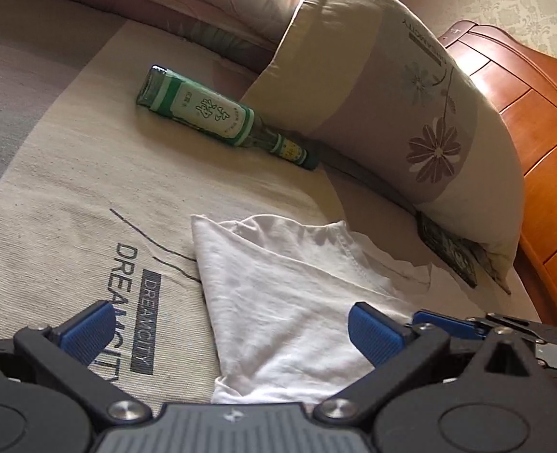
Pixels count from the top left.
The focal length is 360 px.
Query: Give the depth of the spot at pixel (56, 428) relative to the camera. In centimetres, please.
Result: 4.7
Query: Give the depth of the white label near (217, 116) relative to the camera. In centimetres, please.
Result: 38.0
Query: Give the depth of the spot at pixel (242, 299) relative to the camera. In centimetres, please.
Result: 25.6
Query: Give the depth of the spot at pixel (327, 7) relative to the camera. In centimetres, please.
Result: 45.8
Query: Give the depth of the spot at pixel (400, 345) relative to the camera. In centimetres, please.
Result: 10.6
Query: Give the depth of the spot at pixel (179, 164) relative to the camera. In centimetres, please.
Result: 32.8
